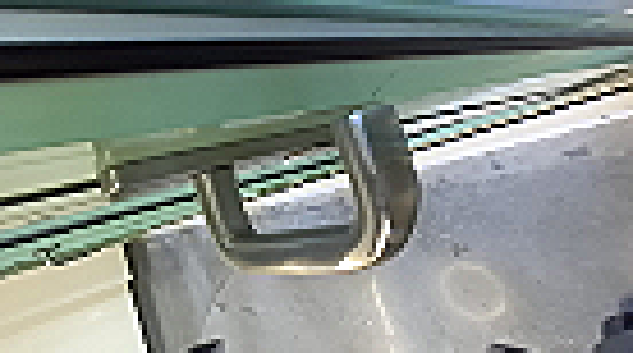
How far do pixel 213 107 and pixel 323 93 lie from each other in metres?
0.046

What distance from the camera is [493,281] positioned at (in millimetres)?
1304

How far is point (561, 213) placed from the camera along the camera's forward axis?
1109 mm

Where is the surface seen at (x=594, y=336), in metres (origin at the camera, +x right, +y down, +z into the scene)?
(0.716, 0.416, 1.116)

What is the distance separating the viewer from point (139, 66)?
0.386ft

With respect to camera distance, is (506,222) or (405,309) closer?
(506,222)

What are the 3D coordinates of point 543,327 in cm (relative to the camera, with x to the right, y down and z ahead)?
(64.2, 43.0, 121.6)

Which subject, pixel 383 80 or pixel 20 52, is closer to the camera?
pixel 20 52

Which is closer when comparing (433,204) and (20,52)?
(20,52)

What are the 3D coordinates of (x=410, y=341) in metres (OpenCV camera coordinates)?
(0.359, 0.634, 1.624)

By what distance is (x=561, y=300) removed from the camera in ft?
3.801

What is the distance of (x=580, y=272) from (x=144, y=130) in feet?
4.094

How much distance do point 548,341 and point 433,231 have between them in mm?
438

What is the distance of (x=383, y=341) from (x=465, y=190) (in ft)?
2.617

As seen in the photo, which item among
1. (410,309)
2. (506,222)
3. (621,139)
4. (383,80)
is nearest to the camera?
(383,80)

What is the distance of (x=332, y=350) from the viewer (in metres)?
2.036

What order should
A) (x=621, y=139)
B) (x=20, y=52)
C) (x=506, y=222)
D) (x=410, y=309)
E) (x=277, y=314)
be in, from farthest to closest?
1. (x=277, y=314)
2. (x=410, y=309)
3. (x=506, y=222)
4. (x=621, y=139)
5. (x=20, y=52)

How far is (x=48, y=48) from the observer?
4.00 inches

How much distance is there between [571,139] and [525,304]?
50.1 cm

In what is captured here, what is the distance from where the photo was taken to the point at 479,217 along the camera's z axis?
1.291 metres

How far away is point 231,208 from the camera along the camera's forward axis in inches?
8.67

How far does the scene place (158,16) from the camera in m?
0.124

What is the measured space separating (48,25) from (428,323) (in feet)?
5.276
